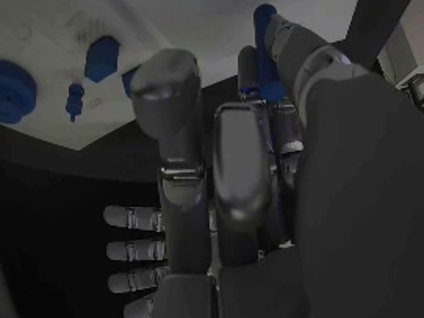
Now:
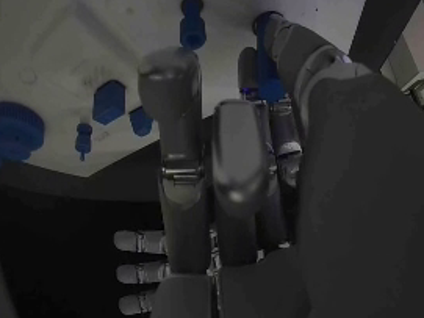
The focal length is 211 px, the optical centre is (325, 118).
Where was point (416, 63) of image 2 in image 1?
[415, 56]
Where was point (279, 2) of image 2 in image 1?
out of view
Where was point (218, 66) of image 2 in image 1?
[215, 28]
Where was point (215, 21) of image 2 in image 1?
out of view
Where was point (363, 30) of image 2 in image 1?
[364, 5]
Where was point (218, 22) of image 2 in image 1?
out of view
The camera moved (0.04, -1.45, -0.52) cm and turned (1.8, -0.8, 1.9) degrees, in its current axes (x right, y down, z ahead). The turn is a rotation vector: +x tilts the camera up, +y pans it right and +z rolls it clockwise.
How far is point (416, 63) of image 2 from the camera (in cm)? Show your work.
Match in image 1: (415, 56)
Lens distortion: too large to triangulate
Depth ≈ 132.5 cm
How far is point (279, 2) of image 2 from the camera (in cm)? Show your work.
Match in image 1: out of view, so can't triangulate
Depth ≈ 12.2 cm
